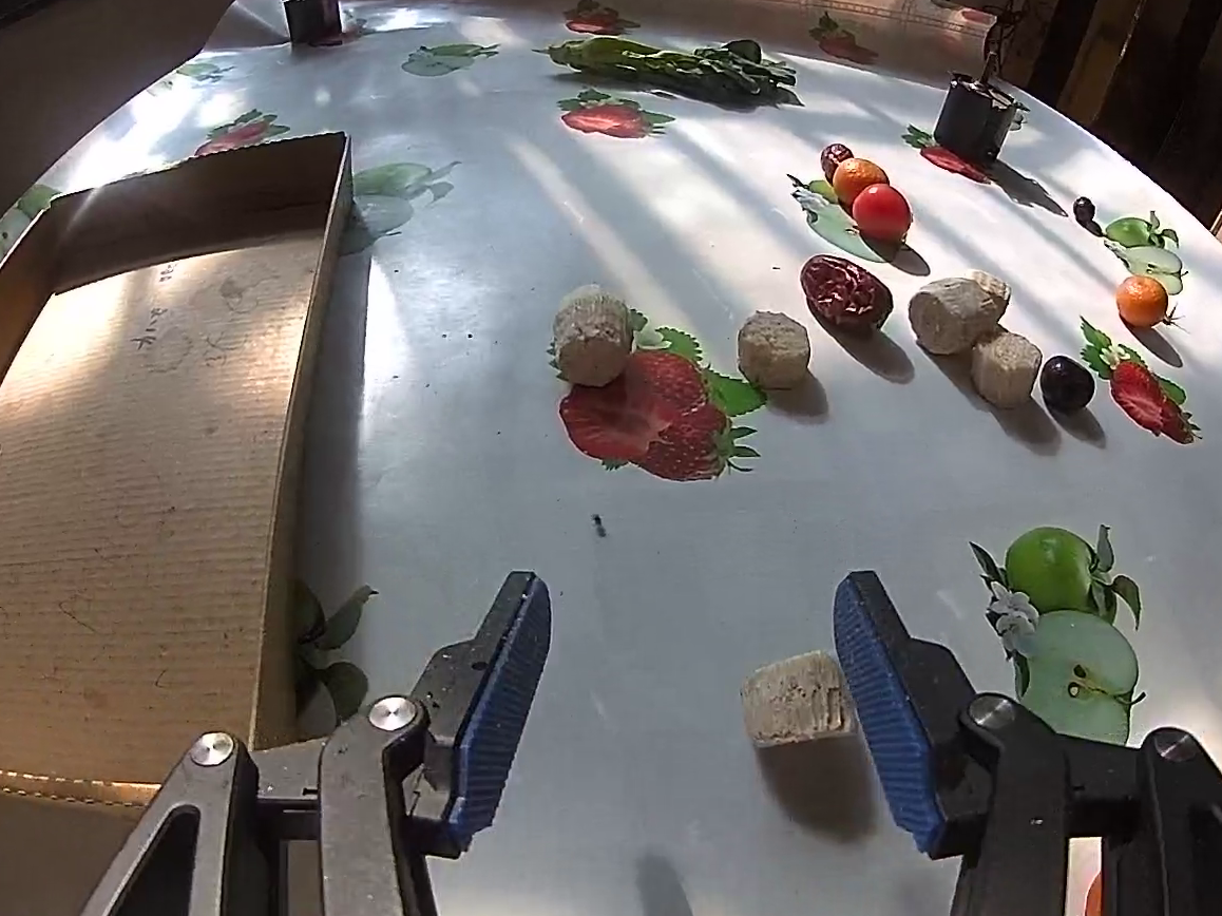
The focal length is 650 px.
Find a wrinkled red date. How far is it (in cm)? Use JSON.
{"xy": [844, 292], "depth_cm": 26.1}
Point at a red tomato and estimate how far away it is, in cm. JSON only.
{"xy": [881, 211], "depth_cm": 32.0}
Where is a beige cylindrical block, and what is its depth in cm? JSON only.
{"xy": [797, 697], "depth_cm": 13.8}
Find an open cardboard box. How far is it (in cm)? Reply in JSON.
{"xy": [151, 460], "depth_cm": 16.9}
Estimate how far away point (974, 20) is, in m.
0.61
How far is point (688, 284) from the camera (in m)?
0.28
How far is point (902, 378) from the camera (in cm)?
25.9
